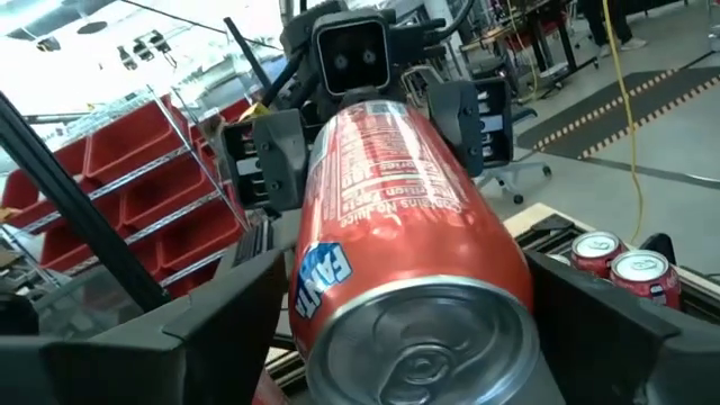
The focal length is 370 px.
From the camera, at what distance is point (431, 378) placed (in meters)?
0.084

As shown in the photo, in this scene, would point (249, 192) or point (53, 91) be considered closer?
point (249, 192)

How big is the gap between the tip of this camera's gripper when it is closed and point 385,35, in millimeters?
175

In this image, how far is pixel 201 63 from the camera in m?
2.986

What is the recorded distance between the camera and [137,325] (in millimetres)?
62

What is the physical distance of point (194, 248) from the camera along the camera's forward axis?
2175mm

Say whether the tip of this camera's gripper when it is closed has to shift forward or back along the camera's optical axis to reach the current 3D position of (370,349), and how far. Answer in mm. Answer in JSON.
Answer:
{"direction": "back", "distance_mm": 30}

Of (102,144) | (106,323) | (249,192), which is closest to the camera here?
(249,192)

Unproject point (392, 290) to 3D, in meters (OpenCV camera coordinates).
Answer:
(0.005, 0.017, 0.074)

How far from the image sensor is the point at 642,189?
2102 mm

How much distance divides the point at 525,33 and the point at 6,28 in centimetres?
448.2

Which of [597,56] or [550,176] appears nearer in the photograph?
[550,176]

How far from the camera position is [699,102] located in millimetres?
2661

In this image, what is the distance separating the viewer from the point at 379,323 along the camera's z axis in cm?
7.7

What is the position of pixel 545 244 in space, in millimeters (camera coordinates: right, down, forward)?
(359, 80, 729)

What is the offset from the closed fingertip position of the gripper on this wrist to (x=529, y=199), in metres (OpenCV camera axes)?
(1.159, -0.056, 2.499)

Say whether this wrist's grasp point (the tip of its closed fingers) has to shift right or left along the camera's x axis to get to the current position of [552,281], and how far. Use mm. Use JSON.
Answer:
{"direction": "right", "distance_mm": 35}

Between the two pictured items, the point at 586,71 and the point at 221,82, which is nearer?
the point at 221,82

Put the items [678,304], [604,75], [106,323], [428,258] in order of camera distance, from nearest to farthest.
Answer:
[428,258], [678,304], [106,323], [604,75]

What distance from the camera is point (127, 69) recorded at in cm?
286.2

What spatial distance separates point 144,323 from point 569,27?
5.011 metres

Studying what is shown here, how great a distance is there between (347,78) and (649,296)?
0.418 m

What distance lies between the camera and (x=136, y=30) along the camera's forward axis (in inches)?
111.76

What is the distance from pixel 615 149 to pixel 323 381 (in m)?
3.165

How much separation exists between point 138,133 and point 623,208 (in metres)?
2.625

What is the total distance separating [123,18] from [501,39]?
3475mm

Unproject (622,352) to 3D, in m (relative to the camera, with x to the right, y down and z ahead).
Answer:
(0.048, 0.028, 0.068)
